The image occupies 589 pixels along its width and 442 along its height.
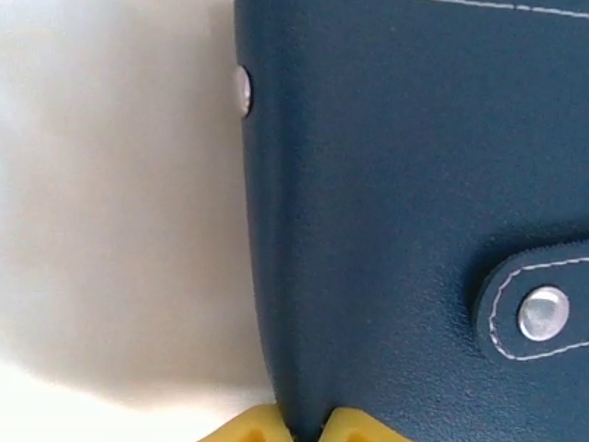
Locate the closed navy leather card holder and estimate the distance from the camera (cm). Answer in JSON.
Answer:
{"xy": [458, 200], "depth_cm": 8.9}

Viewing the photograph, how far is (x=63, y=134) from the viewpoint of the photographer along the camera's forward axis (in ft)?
0.296

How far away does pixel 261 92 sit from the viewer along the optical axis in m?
0.077

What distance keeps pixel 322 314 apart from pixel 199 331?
0.091ft

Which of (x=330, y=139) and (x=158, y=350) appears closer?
(x=330, y=139)

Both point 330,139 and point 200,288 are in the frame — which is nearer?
point 330,139

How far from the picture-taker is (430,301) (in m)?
0.091

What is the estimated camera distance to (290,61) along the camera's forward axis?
7.5cm

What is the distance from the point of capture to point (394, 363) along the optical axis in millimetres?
90

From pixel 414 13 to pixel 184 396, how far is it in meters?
0.074

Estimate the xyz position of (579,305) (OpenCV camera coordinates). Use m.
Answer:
(0.048, 0.014, 0.095)

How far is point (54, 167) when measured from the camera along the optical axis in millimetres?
91

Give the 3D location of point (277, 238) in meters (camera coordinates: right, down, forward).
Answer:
(-0.002, 0.002, 0.081)

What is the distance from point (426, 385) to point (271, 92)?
2.08 inches

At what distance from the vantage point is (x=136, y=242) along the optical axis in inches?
3.78

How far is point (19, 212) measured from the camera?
91 millimetres

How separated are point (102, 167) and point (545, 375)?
84 millimetres
